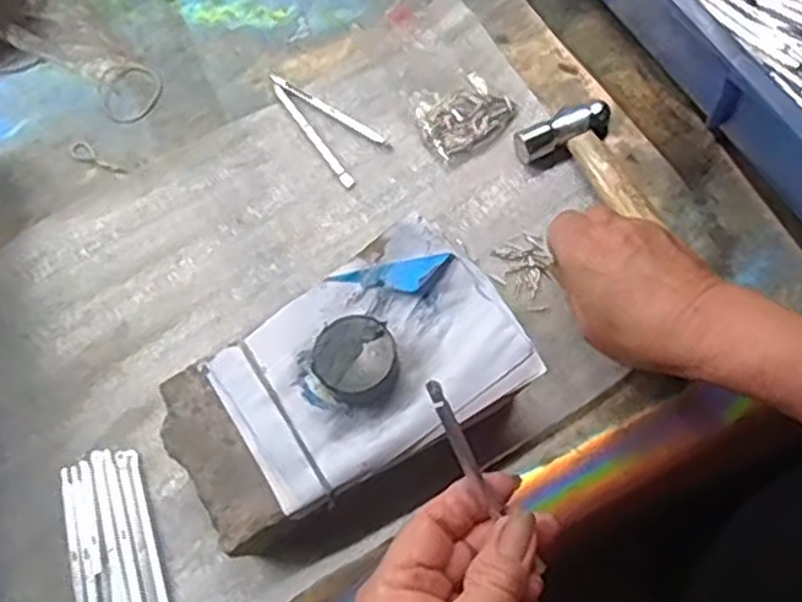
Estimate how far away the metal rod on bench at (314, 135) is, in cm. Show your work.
Endpoints: (273, 84), (352, 188)
True span ≈ 8.0 cm
Span in the image = √((352 - 273)² + (188 - 84)²) = 131 px
Focal length ≈ 790 px
Distance from the camera = focal length · true span / span in the image = 790 · 8.0 / 131 = 48.2 cm
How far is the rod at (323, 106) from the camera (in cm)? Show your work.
Endpoints: (271, 77), (390, 146)
True span ≈ 8.5 cm
Span in the image = √((390 - 271)² + (146 - 77)²) = 138 px
Distance from the camera = focal length · true span / span in the image = 790 · 8.5 / 138 = 48.7 cm
